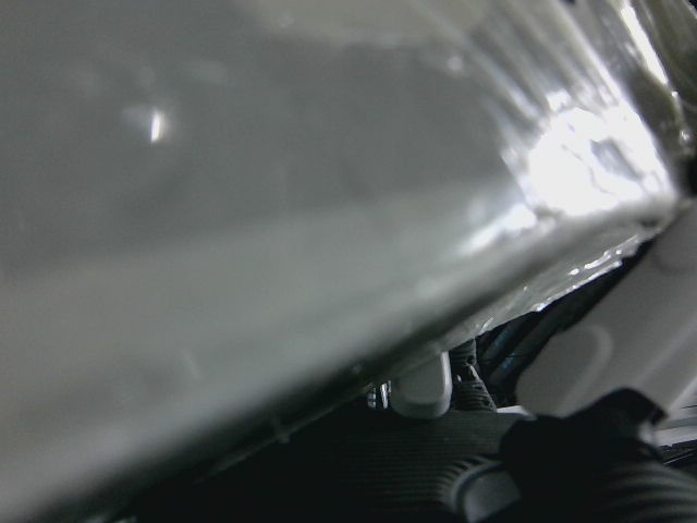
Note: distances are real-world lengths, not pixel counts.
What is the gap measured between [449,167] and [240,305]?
0.214 feet

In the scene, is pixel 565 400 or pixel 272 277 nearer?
pixel 565 400

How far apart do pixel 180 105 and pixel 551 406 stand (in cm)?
9.6

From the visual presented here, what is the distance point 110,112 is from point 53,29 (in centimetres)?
2.3

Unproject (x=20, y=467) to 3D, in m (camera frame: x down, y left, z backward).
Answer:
(0.037, 0.060, -0.092)

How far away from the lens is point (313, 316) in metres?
0.11

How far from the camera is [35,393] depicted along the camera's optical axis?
93 millimetres

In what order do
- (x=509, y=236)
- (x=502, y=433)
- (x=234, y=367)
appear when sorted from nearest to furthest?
1. (x=502, y=433)
2. (x=234, y=367)
3. (x=509, y=236)

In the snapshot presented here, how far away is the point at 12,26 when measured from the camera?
4.18 inches

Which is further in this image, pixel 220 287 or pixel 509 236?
pixel 509 236

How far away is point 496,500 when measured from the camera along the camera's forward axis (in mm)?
68

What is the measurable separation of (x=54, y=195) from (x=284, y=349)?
0.06m

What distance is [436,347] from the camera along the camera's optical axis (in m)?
0.13

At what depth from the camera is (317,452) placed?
0.253 ft

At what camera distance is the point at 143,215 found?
10.4cm

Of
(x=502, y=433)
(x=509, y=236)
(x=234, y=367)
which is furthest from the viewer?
(x=509, y=236)

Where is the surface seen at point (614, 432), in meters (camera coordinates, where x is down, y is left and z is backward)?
(0.021, -0.034, -0.064)

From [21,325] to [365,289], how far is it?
0.223 feet

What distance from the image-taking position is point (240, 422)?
0.10 metres

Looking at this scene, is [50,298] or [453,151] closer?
[50,298]

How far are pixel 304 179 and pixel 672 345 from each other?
7.9cm

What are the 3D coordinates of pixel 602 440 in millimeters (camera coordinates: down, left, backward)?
(22, -32, -63)

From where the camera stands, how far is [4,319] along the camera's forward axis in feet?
0.31
